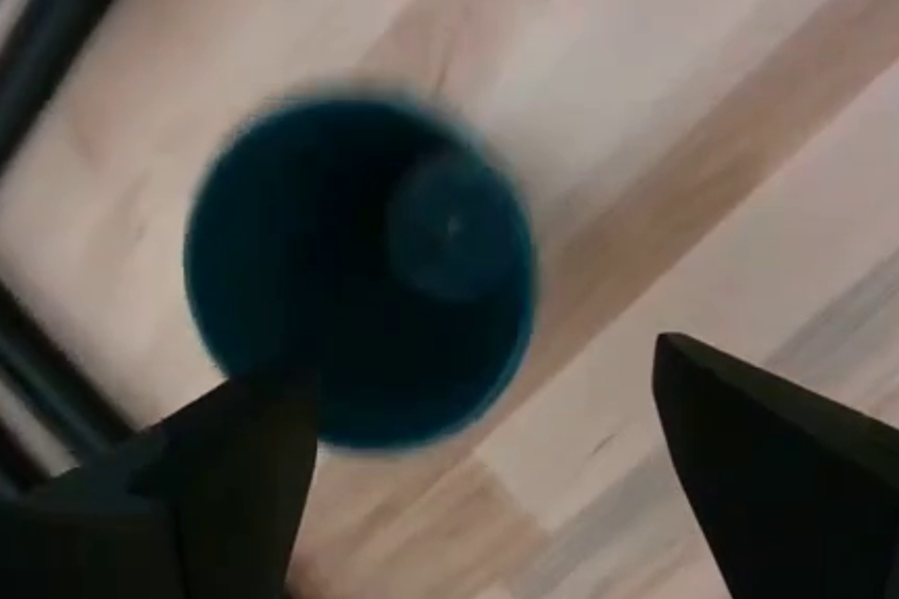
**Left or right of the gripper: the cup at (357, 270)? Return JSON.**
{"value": "left"}

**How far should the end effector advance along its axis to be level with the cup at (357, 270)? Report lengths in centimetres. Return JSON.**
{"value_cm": 12.1}

